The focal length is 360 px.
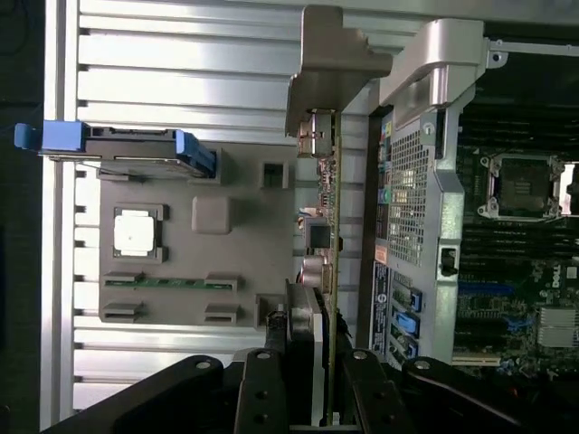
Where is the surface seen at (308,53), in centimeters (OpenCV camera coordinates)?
(0.5, -4.4, 9.2)

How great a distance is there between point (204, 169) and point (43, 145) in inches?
4.99

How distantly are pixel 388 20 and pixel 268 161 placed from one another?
21.9 centimetres

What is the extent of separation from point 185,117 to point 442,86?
0.274 m

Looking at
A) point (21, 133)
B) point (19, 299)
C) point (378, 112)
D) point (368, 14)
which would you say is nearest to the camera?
point (21, 133)

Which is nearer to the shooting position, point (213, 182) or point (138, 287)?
point (213, 182)

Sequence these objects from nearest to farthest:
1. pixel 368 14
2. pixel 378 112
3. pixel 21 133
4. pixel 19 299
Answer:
1. pixel 21 133
2. pixel 378 112
3. pixel 368 14
4. pixel 19 299

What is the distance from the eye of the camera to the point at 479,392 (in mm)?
88

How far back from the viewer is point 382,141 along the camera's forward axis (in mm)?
385

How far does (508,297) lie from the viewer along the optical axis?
0.405 meters

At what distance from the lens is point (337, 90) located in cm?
10.6

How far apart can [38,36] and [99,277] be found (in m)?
1.326

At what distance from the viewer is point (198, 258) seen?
0.404m

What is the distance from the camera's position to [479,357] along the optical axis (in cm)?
39.8

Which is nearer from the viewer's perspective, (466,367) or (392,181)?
(392,181)

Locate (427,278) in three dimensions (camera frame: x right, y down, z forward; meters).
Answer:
(0.102, 0.043, 0.262)

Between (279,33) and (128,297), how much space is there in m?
0.344

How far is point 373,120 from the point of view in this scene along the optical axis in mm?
393

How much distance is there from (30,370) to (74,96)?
4.517ft

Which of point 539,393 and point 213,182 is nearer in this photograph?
point 213,182

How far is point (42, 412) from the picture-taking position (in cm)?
40.7

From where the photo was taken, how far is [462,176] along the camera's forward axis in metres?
0.392

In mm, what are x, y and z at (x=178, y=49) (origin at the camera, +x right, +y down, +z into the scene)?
(-124, -194, 399)
